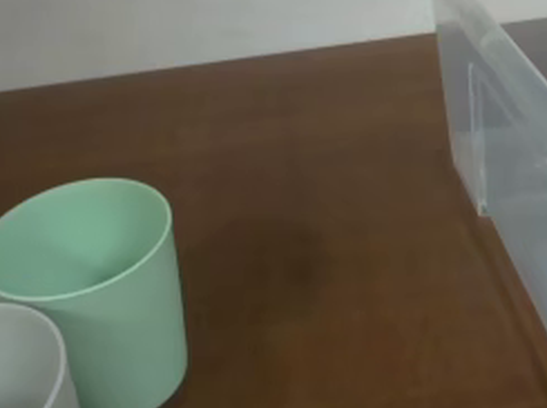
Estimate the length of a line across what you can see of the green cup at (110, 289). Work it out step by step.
Physical span ~ 9.9 cm
Opposite edges: (38, 196), (180, 380)
Span in pixels = sqrt((180 - 38)**2 + (380 - 196)**2) = 232 px
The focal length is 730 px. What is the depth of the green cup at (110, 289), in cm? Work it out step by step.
Depth = focal length * physical span / span in pixels = 730 * 9.9 / 232 = 31.2 cm
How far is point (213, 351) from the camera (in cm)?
33.7
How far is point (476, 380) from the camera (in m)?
0.306
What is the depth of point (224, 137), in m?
0.512
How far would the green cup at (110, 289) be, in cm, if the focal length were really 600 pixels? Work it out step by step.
Depth = focal length * physical span / span in pixels = 600 * 9.9 / 232 = 25.6 cm
